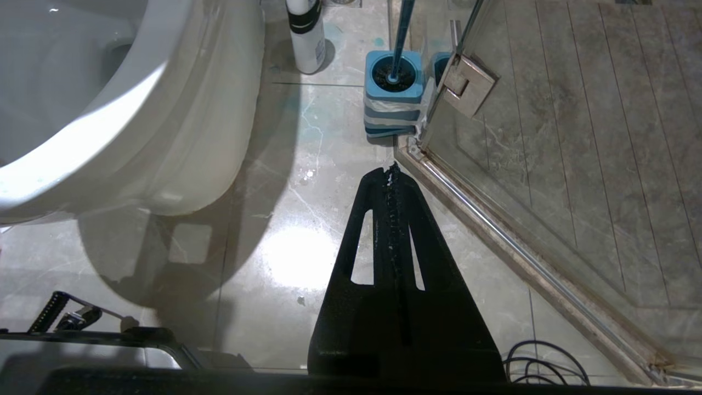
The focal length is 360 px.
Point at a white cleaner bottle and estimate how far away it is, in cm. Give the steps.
Location: (306, 36)
Endpoints: (291, 37), (324, 34)
Size in the image = sqrt((324 - 291)**2 + (37 - 34)**2) = 33 px
Actual size ~ 6.9 cm
Distance = focal length * actual size / size in the image = 360 * 6.9 / 33 = 75.3 cm
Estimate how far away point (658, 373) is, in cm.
55.6
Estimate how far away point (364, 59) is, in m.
0.826
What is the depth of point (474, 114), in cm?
50.2
